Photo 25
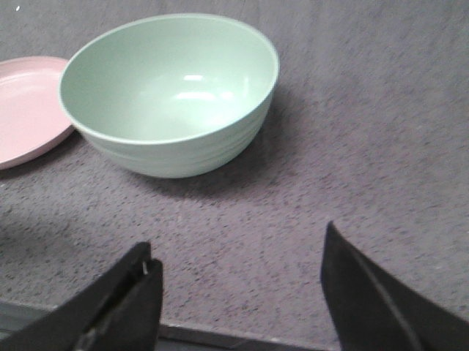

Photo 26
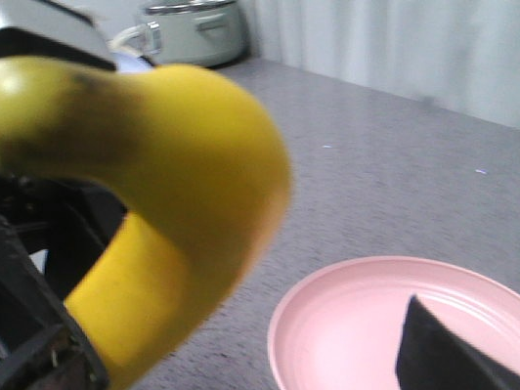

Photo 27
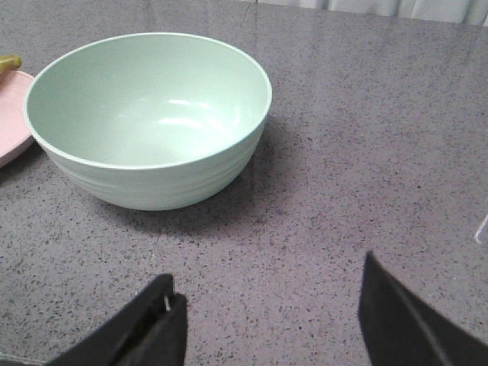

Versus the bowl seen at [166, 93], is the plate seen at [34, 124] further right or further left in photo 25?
left
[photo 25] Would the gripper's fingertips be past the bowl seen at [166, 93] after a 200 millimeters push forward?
no
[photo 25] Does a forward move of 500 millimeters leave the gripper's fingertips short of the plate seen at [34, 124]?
no
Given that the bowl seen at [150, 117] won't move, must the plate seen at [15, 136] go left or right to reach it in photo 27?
right
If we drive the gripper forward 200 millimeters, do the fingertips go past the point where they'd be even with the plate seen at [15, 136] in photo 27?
no
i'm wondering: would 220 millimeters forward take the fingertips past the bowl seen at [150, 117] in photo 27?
no
